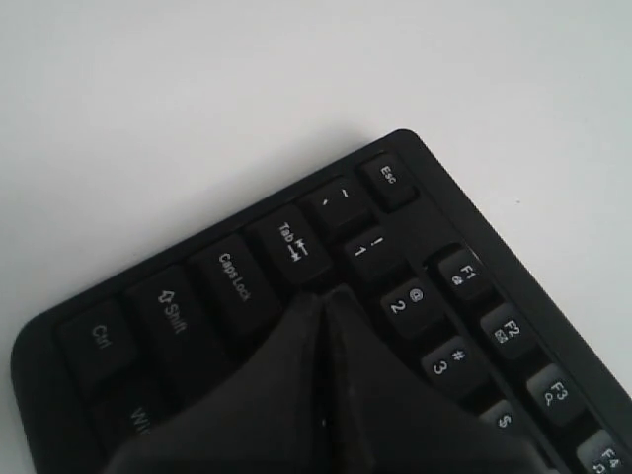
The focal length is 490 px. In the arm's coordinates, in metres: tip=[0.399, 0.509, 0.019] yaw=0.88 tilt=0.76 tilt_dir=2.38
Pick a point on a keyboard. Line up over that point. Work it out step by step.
Keyboard: pixel (380, 222)
Where the gripper would land: (311, 366)
Gap right in the picture ≈ 0.019 m
Gap up in the picture ≈ 0.041 m
Picture right, in the arm's axes = (cos(yaw), sin(yaw)) = (cos(0.88), sin(0.88)) = (0.637, 0.771)
Picture up, in the arm's axes = (-sin(yaw), cos(yaw)) = (-0.771, 0.637)
Move = gap right × picture right + gap up × picture up = 0.019 × (0.637, 0.771) + 0.041 × (-0.771, 0.637) = (-0.020, 0.041) m
Goal = tip + move = (0.399, 0.509) + (-0.020, 0.041) = (0.379, 0.550) m
Distance to move = √((-0.020)² + 0.041²) = 0.046 m
Lined up before moving (within 0.02 m)? 0.046 ≥ 0.02, so no
